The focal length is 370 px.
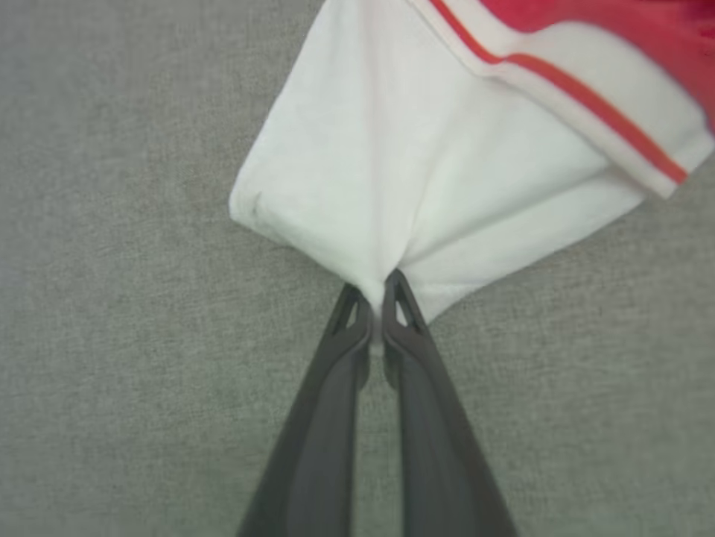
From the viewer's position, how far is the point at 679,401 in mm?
104

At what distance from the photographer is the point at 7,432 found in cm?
14.7

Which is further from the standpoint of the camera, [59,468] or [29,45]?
[29,45]

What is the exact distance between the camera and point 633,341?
0.107m

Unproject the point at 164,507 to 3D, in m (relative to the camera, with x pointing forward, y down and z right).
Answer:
(0.131, 0.086, -0.069)

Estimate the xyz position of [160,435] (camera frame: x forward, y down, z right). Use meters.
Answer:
(0.133, 0.061, -0.071)

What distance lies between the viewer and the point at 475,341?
114 millimetres

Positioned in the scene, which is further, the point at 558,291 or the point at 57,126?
the point at 57,126

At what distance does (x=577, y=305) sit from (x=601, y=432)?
0.128 feet

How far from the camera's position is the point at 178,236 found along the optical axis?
140 millimetres

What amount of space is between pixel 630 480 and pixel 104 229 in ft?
0.681

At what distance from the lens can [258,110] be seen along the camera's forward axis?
0.455 feet

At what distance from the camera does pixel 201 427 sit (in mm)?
130

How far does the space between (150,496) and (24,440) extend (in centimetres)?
6.3

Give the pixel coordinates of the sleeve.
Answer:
(377,172)

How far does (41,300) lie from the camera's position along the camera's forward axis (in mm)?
152

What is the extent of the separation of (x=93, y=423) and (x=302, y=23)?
17.6 cm

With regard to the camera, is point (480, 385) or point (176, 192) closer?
point (480, 385)
